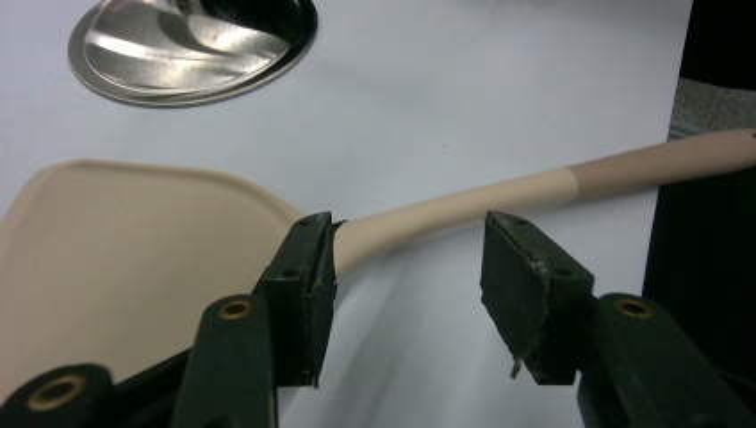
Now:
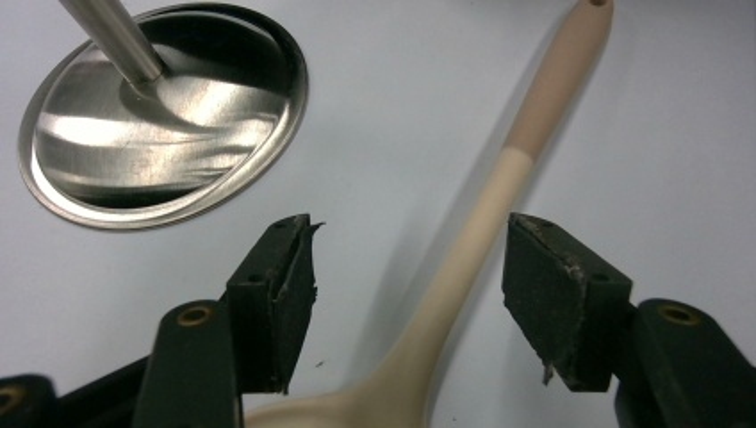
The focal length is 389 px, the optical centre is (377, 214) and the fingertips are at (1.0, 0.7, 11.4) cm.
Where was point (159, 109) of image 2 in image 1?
[188, 35]
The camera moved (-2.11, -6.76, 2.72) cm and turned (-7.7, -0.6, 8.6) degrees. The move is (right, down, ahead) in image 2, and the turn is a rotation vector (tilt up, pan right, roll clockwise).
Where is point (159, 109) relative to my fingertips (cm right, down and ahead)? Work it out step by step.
Match in image 1: (188, 35)
Lens distortion: small
Without the rotation = (188, 35) rotated by (7.7, 0.6, -8.6) degrees = (150, 2)
Parallax in y = 2 - 109 = -107 px
Pixels from centre = 2 - 214 = -212 px
Depth = (focal length * move down - pixels from centre * move ahead) / parallax = (389 * (-6.76) - (-212) * 2.72) / (-107) = (-2629.64 - (-576.64)) / (-107) = -2053 / (-107) = 19.2 cm
Right of the camera = (x - centre x) * depth / focal length = (159 - 377) * 19.2 / 389 = -10.8 cm
Down from the camera = (y - centre y) * depth / focal length = (109 - 214) * 19.2 / 389 = -5.2 cm
From the fingertips = (right, down, depth) - fingertips = (-10.8, -5.2, 19.2) - (1.0, 0.7, 11.4) = (-11.8, -5.9, 7.8) cm
Between the fingers? no
